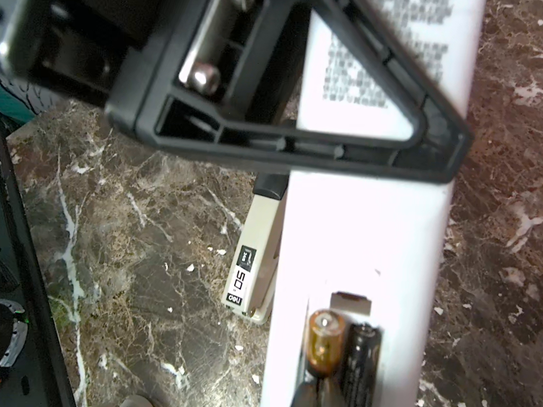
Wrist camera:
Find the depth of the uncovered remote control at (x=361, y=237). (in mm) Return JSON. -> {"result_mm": 92}
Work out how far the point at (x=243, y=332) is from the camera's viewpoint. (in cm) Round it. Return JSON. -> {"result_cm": 27}
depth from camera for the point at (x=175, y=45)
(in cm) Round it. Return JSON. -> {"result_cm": 8}
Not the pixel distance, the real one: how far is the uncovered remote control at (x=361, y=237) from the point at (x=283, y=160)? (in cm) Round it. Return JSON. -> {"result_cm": 3}
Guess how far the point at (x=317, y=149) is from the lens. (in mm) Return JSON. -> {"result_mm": 90}
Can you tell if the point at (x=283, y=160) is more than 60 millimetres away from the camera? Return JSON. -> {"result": true}
